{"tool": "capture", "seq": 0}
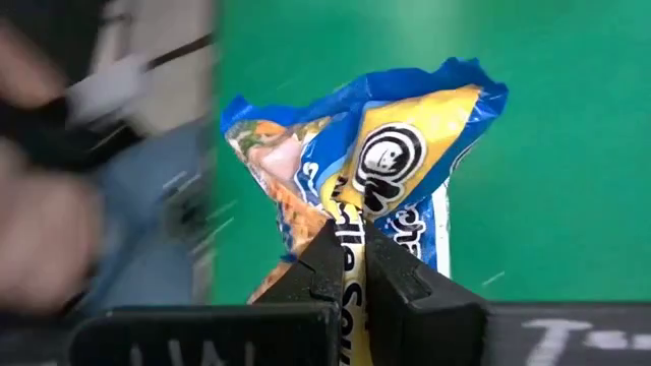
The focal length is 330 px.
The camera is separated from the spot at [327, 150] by 107 mm.
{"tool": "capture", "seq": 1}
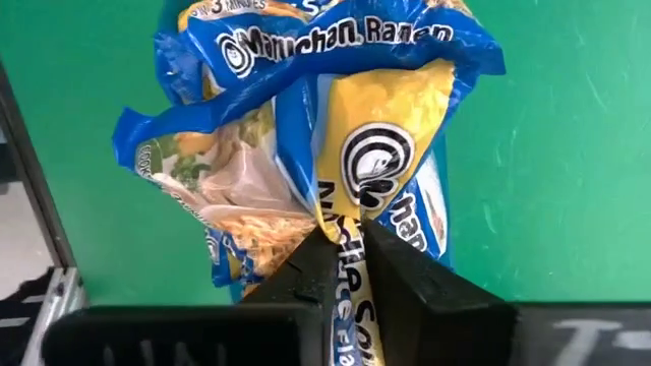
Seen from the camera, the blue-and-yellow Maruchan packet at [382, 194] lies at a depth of 100 mm.
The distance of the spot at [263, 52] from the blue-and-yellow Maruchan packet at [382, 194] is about 63 mm.
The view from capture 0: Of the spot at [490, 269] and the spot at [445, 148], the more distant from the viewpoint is the spot at [490, 269].
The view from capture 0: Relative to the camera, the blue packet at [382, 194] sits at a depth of 100 mm.
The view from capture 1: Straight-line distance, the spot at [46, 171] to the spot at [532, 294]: 385 mm.
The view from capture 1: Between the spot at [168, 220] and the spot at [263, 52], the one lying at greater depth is the spot at [168, 220].
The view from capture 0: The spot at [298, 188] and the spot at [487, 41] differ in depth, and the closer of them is the spot at [298, 188].
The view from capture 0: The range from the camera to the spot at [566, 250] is 215 mm.
